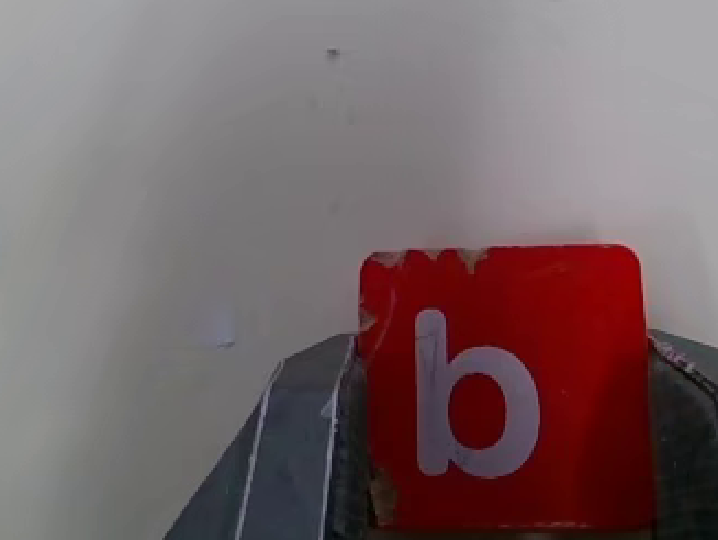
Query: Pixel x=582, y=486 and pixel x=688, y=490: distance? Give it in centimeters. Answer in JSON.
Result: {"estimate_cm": 1.4}
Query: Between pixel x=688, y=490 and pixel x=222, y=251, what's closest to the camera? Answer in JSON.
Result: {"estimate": "pixel x=688, y=490"}
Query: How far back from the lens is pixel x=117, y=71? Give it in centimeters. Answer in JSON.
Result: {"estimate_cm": 13.3}
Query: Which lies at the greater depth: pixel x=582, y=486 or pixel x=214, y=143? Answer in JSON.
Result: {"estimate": "pixel x=214, y=143"}
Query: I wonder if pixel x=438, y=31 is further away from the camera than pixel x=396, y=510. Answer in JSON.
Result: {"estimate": true}
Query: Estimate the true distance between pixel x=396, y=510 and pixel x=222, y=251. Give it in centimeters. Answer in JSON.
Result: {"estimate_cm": 4.5}
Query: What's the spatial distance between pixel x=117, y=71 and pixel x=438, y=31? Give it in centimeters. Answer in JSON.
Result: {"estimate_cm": 4.9}
